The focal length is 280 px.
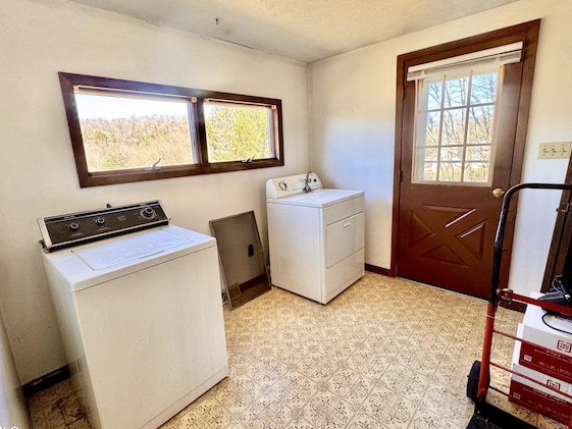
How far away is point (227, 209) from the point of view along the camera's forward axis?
2576 millimetres

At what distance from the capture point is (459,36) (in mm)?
2232

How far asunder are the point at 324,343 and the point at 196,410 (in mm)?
908

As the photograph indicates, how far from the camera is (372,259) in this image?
10.1 ft

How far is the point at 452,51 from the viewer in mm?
2283

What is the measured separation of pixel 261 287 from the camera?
278cm

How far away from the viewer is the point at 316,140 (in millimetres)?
3255

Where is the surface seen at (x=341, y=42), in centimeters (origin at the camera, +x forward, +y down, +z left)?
(252, -154, -49)

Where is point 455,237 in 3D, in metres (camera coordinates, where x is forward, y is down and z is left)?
(2.55, 0.20, -1.48)

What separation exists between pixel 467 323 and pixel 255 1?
106 inches

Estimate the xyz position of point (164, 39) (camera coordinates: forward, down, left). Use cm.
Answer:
(199, -127, 88)

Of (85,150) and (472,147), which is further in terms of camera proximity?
(472,147)

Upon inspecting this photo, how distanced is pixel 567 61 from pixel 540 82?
0.16 meters

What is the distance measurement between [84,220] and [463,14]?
9.76 feet

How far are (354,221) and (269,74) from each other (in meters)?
1.65

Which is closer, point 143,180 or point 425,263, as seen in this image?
point 143,180

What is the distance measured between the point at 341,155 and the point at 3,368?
289 centimetres

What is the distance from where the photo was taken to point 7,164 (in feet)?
4.81

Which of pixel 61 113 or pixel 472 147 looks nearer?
pixel 61 113

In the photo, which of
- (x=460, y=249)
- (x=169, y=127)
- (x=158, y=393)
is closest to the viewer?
(x=158, y=393)

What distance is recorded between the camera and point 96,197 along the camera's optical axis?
5.87 feet

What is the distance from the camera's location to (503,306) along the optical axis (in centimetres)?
241

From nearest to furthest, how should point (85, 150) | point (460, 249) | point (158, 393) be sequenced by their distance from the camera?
1. point (158, 393)
2. point (85, 150)
3. point (460, 249)
